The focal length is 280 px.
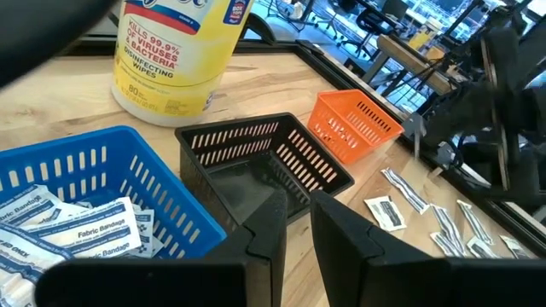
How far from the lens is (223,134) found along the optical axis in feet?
0.888

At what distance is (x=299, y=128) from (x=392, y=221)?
186 millimetres

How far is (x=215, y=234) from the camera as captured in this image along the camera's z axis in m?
0.172

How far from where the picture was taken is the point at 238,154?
0.309 meters

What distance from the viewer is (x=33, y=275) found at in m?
0.138

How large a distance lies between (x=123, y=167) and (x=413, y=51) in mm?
1854

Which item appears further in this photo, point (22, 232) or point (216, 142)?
point (216, 142)

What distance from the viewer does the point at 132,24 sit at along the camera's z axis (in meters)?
0.233

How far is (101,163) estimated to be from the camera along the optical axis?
0.653 ft

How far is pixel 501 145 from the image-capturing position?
0.305 m

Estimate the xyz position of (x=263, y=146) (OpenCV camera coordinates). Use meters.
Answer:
(-0.014, -0.012, 0.336)

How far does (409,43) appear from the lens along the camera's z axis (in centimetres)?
194.8

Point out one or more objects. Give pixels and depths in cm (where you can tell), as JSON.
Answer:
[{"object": "black tray", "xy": [265, 166], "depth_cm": 33.1}, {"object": "blue tray", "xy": [69, 205]}]

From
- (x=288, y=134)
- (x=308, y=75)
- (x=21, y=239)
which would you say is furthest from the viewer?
(x=308, y=75)

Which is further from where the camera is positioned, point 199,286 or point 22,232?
point 22,232

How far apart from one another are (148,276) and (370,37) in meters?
3.978

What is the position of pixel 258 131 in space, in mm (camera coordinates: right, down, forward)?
(-19, -27, 310)

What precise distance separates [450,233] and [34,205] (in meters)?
0.497
